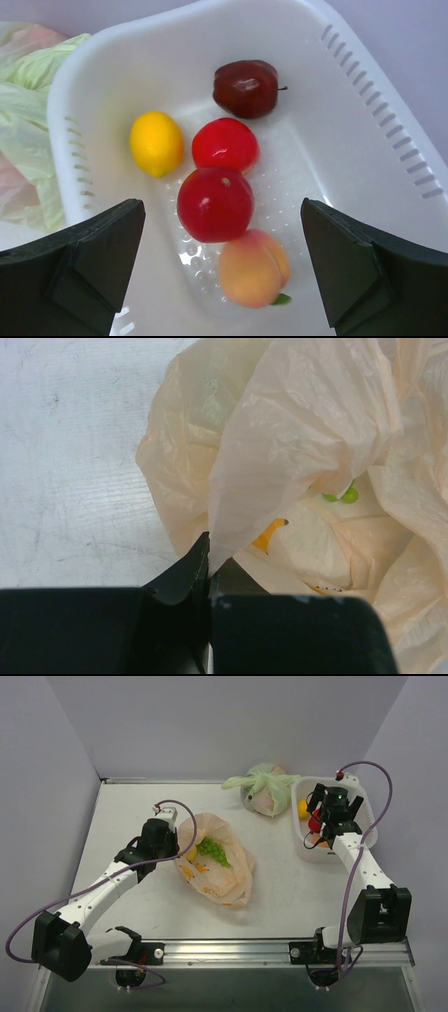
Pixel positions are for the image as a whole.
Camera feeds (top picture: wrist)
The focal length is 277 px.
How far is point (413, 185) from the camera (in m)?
0.23
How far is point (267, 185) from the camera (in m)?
0.36
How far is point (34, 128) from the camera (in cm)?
27.5
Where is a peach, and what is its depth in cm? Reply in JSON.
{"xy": [253, 268], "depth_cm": 27.4}
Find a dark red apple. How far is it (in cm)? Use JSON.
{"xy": [245, 87], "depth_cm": 32.9}
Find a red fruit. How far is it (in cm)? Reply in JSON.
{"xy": [215, 203], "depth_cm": 23.2}
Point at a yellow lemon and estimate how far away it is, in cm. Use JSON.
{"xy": [157, 142], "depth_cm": 32.1}
